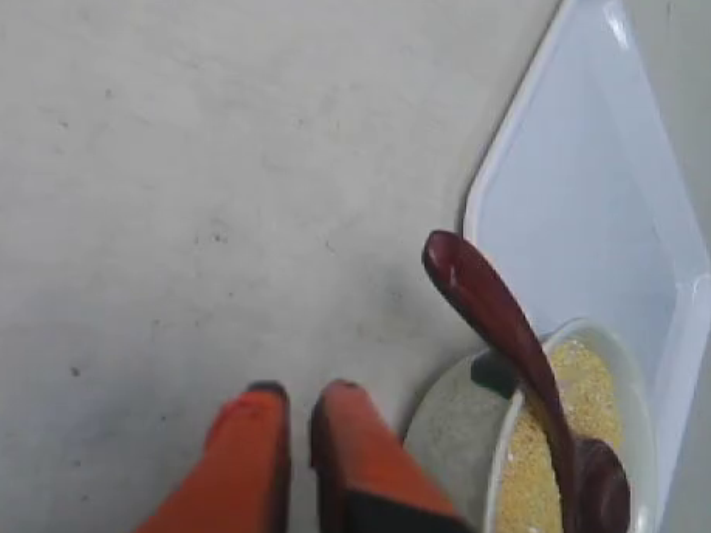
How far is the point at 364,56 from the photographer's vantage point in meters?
0.250

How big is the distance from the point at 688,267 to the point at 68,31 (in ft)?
1.404

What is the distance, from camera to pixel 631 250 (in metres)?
0.427

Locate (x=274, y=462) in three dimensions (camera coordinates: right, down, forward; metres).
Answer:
(-0.010, 0.024, 0.095)

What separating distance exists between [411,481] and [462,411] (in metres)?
0.152

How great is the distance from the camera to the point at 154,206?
187 mm

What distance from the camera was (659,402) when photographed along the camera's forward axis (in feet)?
1.510

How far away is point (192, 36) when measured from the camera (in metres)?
0.195

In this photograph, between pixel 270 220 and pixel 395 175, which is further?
pixel 395 175

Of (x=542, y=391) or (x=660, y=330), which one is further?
(x=660, y=330)

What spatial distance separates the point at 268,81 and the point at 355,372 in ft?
0.317

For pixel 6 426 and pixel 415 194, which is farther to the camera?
pixel 415 194

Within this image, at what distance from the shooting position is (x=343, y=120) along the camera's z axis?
0.242 metres

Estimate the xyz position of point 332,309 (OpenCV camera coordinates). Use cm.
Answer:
(-0.7, 1.3, 23.9)

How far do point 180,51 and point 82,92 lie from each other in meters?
0.031

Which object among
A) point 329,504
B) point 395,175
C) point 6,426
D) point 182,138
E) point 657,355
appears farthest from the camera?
point 657,355

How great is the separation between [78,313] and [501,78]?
0.212 meters

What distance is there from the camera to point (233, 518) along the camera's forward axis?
79 millimetres

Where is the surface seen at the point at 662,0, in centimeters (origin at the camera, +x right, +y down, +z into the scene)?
(18.2, -15.9, 46.8)

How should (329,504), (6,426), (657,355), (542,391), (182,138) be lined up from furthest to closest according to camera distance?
(657,355)
(542,391)
(182,138)
(6,426)
(329,504)

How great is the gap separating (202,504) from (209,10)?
152 mm

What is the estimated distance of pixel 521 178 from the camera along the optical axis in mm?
329

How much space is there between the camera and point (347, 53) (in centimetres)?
24.3
